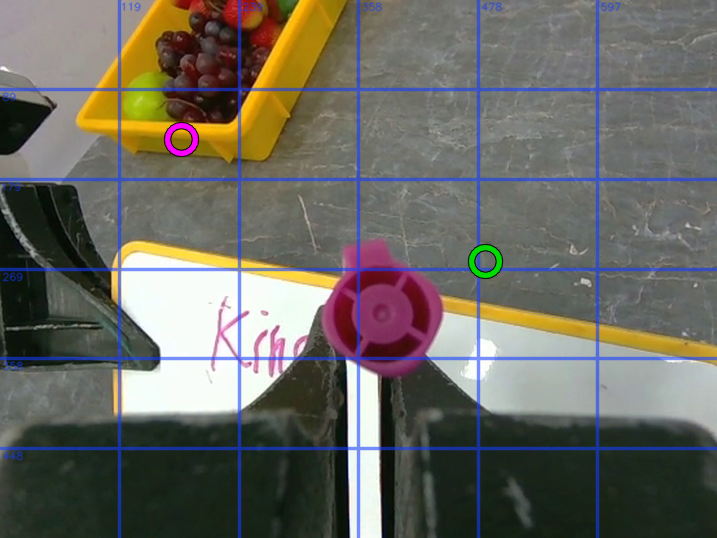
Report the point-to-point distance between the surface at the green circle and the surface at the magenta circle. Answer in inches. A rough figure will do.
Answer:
about 13 inches
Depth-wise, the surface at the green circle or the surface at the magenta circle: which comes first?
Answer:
the surface at the green circle
